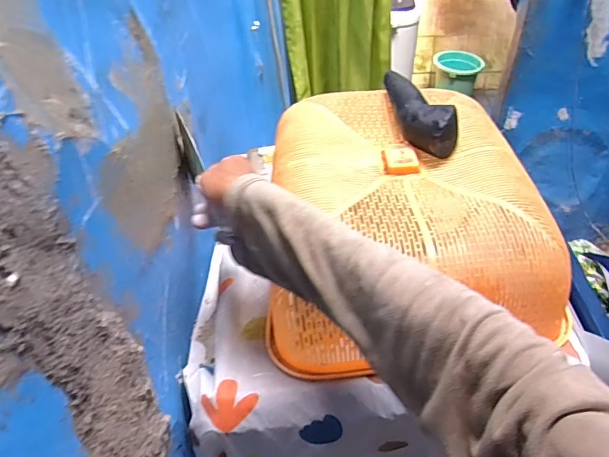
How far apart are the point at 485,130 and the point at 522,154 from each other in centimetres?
134.4

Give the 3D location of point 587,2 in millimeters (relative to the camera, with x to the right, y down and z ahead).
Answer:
(898, -713, 1342)

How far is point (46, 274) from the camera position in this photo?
1.015ft

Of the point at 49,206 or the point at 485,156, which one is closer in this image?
the point at 49,206

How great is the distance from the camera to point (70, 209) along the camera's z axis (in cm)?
34.3

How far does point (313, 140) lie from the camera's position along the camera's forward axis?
0.57 meters

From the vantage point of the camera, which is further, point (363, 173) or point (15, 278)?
point (363, 173)

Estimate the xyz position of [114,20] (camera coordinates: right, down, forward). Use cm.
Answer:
(-16.6, -18.5, 44.2)

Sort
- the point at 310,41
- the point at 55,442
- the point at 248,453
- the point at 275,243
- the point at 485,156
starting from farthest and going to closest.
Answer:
the point at 310,41, the point at 485,156, the point at 248,453, the point at 275,243, the point at 55,442

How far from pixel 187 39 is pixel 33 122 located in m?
0.36

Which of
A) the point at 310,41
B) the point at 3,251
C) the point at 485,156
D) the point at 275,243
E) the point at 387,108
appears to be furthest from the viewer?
the point at 310,41

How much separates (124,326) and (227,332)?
0.417 feet

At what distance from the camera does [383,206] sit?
0.46 meters

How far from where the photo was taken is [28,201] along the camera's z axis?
0.30m

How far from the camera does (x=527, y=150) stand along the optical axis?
66.75 inches

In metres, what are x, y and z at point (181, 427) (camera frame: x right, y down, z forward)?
(-0.133, 0.221, 0.504)

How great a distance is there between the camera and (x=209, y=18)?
73.2 cm

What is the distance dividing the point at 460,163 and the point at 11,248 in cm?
42.6

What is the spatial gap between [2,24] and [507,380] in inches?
14.51

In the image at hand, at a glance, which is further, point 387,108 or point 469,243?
point 387,108

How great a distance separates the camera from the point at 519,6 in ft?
4.76

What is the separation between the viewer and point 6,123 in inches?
11.31

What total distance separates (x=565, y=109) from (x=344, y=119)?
1391 mm
